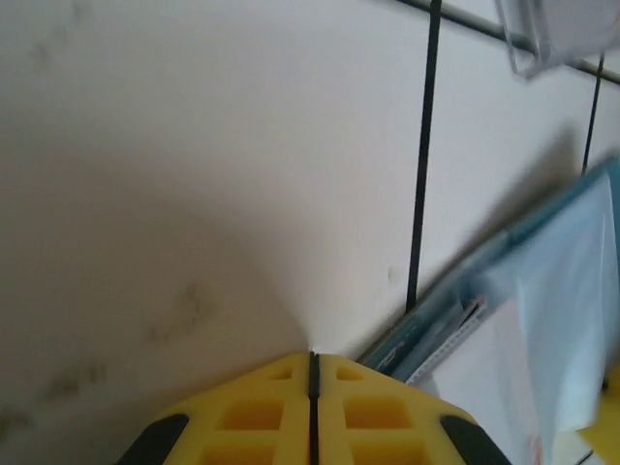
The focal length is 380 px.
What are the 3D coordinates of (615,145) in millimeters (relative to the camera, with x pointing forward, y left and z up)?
(172, -140, 40)

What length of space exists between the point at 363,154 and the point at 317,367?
0.05 m

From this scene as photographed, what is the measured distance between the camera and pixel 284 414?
0.213 ft

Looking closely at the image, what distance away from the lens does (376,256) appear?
0.10m

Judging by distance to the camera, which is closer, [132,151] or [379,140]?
[132,151]

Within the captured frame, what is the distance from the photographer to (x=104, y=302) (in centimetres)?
6.7

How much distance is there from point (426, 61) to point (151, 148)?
74 millimetres

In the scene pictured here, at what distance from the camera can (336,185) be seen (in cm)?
9.0

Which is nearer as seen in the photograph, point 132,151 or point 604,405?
point 132,151

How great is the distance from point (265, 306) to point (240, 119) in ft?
0.13

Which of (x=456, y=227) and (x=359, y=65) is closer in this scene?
(x=359, y=65)

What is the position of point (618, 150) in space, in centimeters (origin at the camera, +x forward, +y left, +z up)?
(17.5, -14.3, 3.9)

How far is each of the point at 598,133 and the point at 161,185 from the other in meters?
0.18

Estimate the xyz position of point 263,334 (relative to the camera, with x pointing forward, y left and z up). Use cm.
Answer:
(8.6, 1.0, -2.2)

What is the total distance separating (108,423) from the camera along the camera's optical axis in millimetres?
71

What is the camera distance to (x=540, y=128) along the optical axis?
0.443ft

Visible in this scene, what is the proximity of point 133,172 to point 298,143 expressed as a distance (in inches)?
1.34

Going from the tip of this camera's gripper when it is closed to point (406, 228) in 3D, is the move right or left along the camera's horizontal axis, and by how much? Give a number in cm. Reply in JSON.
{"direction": "right", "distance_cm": 2.6}

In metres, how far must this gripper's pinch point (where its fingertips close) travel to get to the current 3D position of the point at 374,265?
0.03

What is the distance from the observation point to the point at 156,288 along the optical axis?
0.235 feet

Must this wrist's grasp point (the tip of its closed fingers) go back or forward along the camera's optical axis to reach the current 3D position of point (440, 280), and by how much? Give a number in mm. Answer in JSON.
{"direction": "forward", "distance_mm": 24}

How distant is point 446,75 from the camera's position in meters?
0.10

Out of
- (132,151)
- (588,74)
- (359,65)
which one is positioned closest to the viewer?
(132,151)

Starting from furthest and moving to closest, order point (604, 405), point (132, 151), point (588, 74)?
1. point (604, 405)
2. point (588, 74)
3. point (132, 151)

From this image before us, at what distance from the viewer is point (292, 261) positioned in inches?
3.43

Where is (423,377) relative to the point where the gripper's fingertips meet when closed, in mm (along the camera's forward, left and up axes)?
(7, -29, -3)
